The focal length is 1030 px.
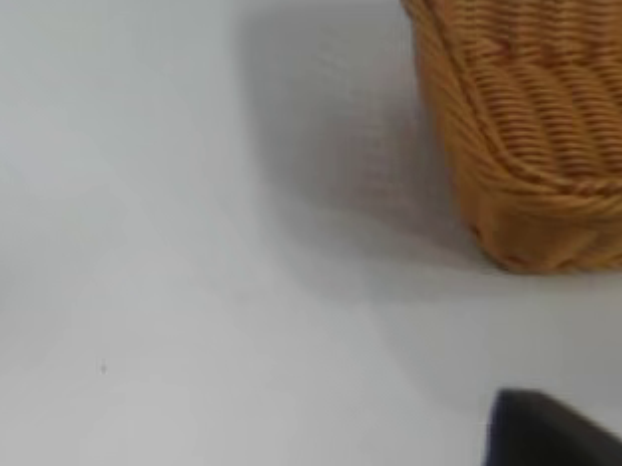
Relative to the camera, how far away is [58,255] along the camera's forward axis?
1.493 feet

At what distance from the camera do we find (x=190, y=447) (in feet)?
1.32

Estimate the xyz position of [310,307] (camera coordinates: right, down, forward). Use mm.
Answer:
(-1, 33, 455)

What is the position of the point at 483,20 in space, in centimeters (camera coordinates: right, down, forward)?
(8.8, -11.0, 54.9)

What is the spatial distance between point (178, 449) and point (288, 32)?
26.4 centimetres

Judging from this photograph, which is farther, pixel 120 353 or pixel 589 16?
pixel 589 16

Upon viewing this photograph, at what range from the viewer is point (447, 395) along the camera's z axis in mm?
436

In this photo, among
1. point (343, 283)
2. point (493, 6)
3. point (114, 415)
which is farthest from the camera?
point (493, 6)

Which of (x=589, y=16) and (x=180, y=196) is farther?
(x=589, y=16)

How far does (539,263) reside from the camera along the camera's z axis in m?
0.46

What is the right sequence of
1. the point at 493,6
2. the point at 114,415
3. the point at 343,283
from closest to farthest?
the point at 114,415
the point at 343,283
the point at 493,6

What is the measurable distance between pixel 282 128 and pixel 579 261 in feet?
0.53

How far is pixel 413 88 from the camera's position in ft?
1.83

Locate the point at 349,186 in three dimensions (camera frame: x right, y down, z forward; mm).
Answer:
(18, -23, 505)

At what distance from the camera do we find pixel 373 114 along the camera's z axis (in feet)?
1.77

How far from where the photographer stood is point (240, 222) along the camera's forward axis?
0.48m

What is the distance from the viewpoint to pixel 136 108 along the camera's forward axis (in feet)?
1.71

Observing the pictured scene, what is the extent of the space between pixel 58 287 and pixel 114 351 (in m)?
0.04

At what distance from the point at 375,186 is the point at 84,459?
0.652 feet

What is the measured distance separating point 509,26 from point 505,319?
171 mm

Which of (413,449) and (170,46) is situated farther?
(170,46)

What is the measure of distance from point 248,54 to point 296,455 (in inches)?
9.43

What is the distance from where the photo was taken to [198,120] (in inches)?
20.55
